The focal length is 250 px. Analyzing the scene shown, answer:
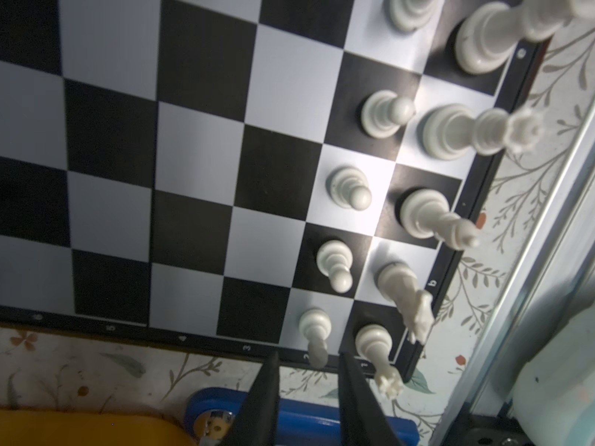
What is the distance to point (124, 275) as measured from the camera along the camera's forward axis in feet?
0.383

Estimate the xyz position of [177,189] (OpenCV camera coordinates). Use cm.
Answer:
(-5.0, -1.3, 10.6)

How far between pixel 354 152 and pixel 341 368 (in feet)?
0.249

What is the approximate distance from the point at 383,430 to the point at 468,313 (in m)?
0.119

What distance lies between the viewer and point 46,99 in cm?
9.6

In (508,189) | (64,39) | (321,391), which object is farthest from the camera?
(321,391)

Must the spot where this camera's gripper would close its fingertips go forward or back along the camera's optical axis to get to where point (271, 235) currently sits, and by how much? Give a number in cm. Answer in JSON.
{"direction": "forward", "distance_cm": 1.8}

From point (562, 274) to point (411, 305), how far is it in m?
0.119

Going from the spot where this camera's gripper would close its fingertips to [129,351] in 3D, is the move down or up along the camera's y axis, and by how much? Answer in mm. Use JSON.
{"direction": "down", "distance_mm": 18}

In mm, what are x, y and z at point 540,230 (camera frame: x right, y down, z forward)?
(134, 4, 132)

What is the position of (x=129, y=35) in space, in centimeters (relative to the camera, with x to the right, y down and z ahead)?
(-5.9, -6.1, 9.0)

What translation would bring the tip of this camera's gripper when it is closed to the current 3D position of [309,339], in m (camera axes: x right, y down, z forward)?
(0.002, 0.000, 0.024)

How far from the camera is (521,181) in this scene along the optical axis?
0.409 ft

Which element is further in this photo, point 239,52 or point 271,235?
point 271,235

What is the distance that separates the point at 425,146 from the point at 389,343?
0.088m

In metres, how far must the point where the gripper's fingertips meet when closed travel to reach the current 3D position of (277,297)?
0.035

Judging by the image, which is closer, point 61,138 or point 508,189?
point 61,138

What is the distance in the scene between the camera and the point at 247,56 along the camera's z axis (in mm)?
92

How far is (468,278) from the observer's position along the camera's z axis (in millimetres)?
140

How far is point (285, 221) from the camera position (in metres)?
0.110

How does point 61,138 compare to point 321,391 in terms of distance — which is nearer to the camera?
point 61,138

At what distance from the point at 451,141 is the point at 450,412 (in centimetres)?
17.8

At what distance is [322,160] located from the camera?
0.103 m

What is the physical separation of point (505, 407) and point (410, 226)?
16.9 cm

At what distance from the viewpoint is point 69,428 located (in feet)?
0.487

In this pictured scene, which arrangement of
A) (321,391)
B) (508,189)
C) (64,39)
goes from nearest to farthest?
(64,39), (508,189), (321,391)

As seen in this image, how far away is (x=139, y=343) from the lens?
127 mm
